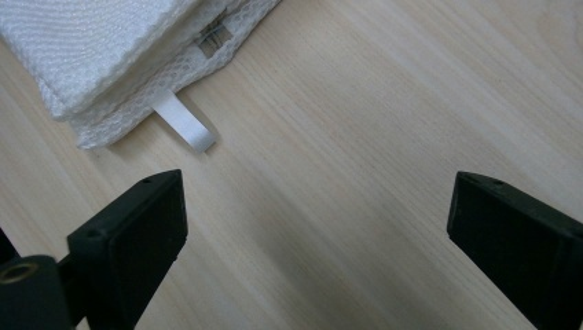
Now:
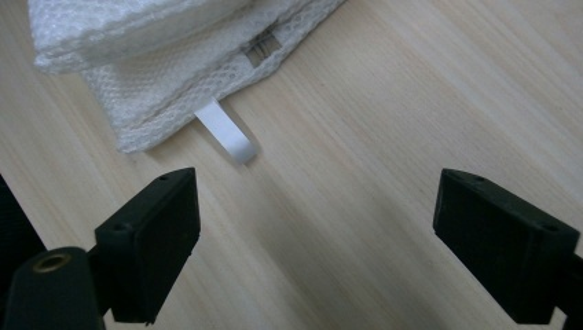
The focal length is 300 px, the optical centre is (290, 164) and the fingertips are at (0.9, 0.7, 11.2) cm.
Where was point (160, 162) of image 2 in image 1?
[123, 157]
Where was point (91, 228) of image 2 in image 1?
[61, 230]
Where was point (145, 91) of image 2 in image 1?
[101, 87]
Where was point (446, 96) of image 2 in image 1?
[393, 75]
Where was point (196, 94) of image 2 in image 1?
[152, 88]
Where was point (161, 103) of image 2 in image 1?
[119, 99]
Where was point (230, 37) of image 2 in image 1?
[180, 28]
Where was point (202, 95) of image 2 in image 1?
[158, 88]
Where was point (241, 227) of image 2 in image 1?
[209, 221]
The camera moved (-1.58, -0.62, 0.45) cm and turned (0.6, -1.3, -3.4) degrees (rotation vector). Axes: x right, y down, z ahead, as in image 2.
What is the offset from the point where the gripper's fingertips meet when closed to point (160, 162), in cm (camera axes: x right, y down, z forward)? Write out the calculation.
Match in image 1: (123, 157)
Lens distortion: small
With the camera's turn undone = (123, 157) rotated by (-0.6, 1.3, 3.4) degrees = (132, 151)
Shift in x = 132 - 160 = -28 px
Pixels from centre = 132 - 290 = -158 px
Depth = (focal length * move right - pixels from centre * move ahead) / shift = (300 * (-1.58) - (-158) * 0.45) / (-28) = (-474 - (-71.1)) / (-28) = -402.9 / (-28) = 14.4 cm
Right of the camera = (x - centre x) * depth / focal length = (160 - 290) * 14.4 / 300 = -6.2 cm
Down from the camera = (y - centre y) * depth / focal length = (162 - 164) * 14.4 / 300 = -0.1 cm
From the fingertips = (right, down, depth) - fingertips = (-6.2, -0.1, 14.4) - (0.9, 0.7, 11.2) = (-7.1, -0.8, 3.2) cm
Between the fingers? no
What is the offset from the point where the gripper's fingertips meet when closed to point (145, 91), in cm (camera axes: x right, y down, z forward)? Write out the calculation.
Match in image 1: (101, 87)
Lens distortion: small
With the camera's turn undone = (101, 87) rotated by (-0.6, 1.3, 3.4) degrees = (116, 81)
Shift in x = 116 - 145 = -29 px
Pixels from centre = 116 - 290 = -174 px
Depth = (focal length * move right - pixels from centre * move ahead) / shift = (300 * (-1.58) - (-174) * 0.45) / (-29) = (-474 - (-78.3)) / (-29) = -395.7 / (-29) = 13.6 cm
Right of the camera = (x - centre x) * depth / focal length = (145 - 290) * 13.6 / 300 = -6.6 cm
Down from the camera = (y - centre y) * depth / focal length = (91 - 164) * 13.6 / 300 = -3.3 cm
From the fingertips = (right, down, depth) - fingertips = (-6.6, -3.3, 13.6) - (0.9, 0.7, 11.2) = (-7.5, -4.0, 2.4) cm
Between the fingers? no
